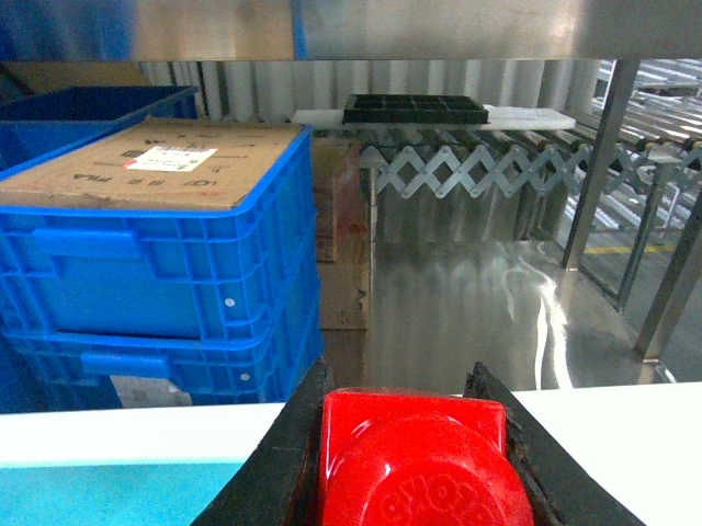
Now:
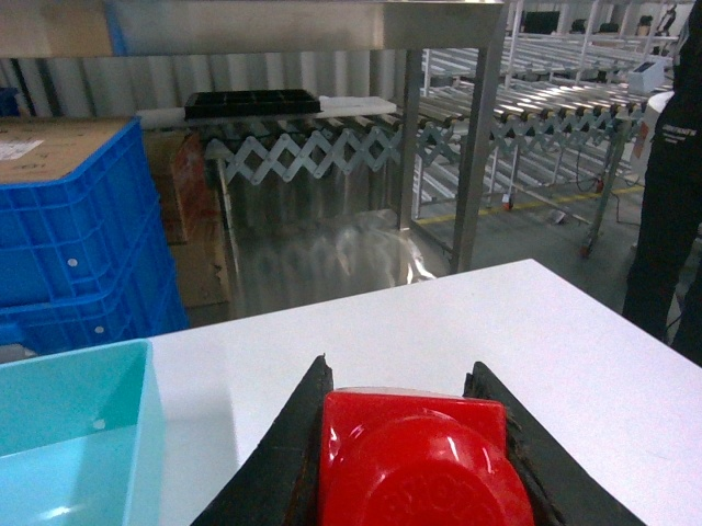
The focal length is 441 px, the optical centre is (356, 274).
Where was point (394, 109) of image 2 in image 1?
[572, 124]
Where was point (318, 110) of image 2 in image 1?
[485, 121]
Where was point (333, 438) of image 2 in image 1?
moved
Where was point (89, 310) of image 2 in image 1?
[238, 356]
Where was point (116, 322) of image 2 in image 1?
[263, 368]
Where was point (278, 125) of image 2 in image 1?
[436, 134]
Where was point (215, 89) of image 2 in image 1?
[372, 90]
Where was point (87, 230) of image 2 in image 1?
[250, 267]
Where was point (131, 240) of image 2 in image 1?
[287, 269]
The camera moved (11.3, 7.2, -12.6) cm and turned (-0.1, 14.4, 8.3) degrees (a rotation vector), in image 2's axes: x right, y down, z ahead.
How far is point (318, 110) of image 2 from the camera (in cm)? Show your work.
Match in image 1: (485, 121)
Lens distortion: small
Without the rotation = (485, 121) rotated by (0.1, -14.4, -8.3) degrees = (349, 117)
Shift in x = 349 − 318 = 31 px
Pixels from centre = 349 − 356 = -7 px
Depth = (focal length × move right − pixels from centre × move ahead) ÷ shift = (441 × 11.3 − (-7) × (-12.6)) ÷ 31 = (4983.3 − 88.2) ÷ 31 = 4895.1 ÷ 31 = 157.9 cm
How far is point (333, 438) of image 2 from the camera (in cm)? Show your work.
Match in image 1: it moved, so can't triangulate
Depth by eye ≈ 7.5 cm
